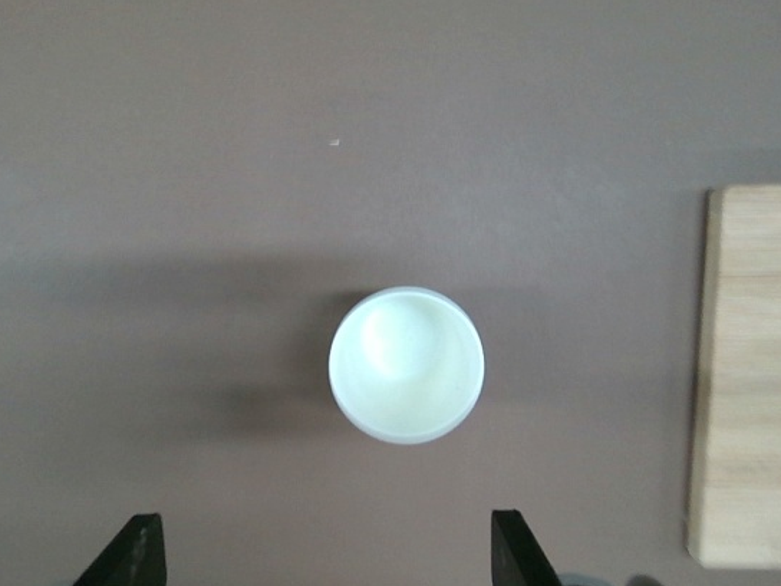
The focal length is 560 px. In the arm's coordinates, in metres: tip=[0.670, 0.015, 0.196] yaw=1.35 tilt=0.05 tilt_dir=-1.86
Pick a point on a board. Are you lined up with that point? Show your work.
Board: pixel (754, 375)
Where the gripper would land: (351, 408)
Gap right in the picture: about 0.241 m
Gap up in the picture: about 0.002 m
Picture right, in the arm's axes = (cos(yaw), sin(yaw)) = (cos(1.35), sin(1.35)) = (0.219, 0.976)
Picture up, in the arm's axes = (-sin(yaw), cos(yaw)) = (-0.976, 0.219)
Move = gap right * picture right + gap up * picture up = 0.241 * (0.219, 0.976) + 0.002 * (-0.976, 0.219) = (0.051, 0.236) m
Goal = tip + move = (0.670, 0.015) + (0.051, 0.236) = (0.721, 0.251) m
Distance to move = sqrt(0.051^2 + 0.236^2) = 0.241 m
Lined up (within 0.02 m)? 0.241 >= 0.02, so no
